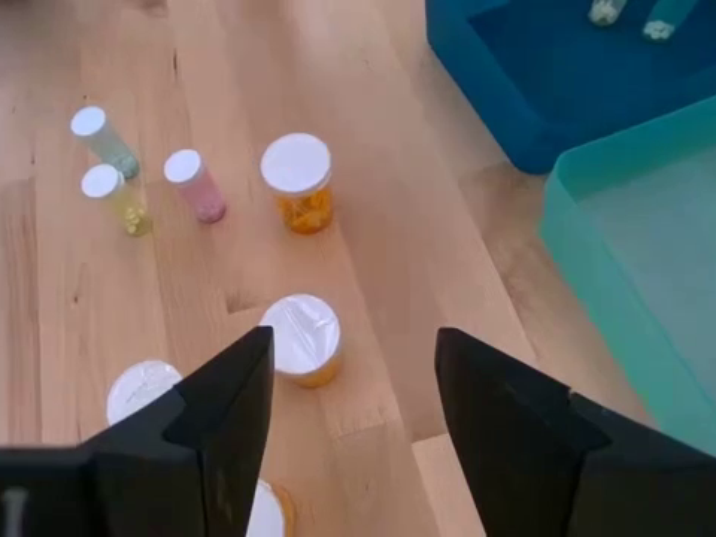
relative to the bottle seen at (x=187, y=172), is the white cap seen at (x=296, y=158) left or right in the picture?
Answer: right
Is the gripper opening of 2 centimetres too narrow to fit around the white cap seen at (x=296, y=158)? (yes/no)
Answer: yes
which way should the blue bin seen at (x=561, y=79) move sideways to be horizontally centered in the image? one word please.
Answer: left
Compared with the blue bin seen at (x=561, y=79), is the bottle down or up in the picture?
Answer: down
Is the width of the bottle greater than 6 centimetres? (yes/no)
Answer: no
